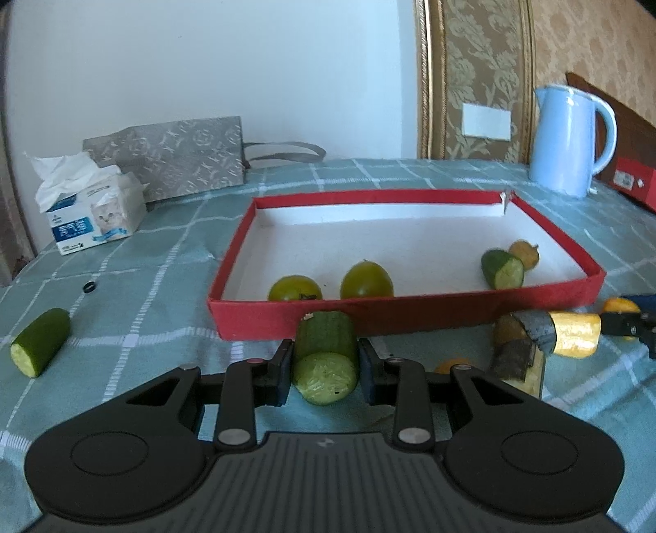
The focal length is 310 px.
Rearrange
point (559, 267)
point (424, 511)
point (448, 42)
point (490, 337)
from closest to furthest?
1. point (424, 511)
2. point (490, 337)
3. point (559, 267)
4. point (448, 42)

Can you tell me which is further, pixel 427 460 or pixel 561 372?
pixel 561 372

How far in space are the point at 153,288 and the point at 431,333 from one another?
234 millimetres

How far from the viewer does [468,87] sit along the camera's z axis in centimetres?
62.8

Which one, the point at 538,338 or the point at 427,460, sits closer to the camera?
the point at 427,460

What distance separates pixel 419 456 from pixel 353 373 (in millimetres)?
77

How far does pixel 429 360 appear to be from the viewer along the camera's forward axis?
0.174 meters

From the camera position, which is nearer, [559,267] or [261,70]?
[559,267]

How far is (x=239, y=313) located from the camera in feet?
0.575

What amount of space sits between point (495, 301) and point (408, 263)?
0.096 metres

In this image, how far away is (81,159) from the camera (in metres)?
0.286

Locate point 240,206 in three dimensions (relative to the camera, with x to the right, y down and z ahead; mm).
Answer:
(-118, -92, 405)

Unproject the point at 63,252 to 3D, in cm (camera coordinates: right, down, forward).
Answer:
(-37.2, -2.9, 31.6)

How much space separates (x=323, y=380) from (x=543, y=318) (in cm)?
13.5

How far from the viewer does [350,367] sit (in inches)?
5.07

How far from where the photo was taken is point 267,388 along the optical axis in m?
0.097

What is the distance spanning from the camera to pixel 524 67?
0.598 meters

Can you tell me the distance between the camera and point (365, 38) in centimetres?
61.7

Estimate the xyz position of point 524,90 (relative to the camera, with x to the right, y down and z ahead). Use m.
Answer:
(0.581, -0.534, 0.638)

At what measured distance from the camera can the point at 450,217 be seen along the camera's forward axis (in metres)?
0.343

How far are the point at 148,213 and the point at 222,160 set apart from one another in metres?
0.144

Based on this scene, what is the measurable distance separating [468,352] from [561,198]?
49.8cm

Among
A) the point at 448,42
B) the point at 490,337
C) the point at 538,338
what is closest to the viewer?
the point at 538,338
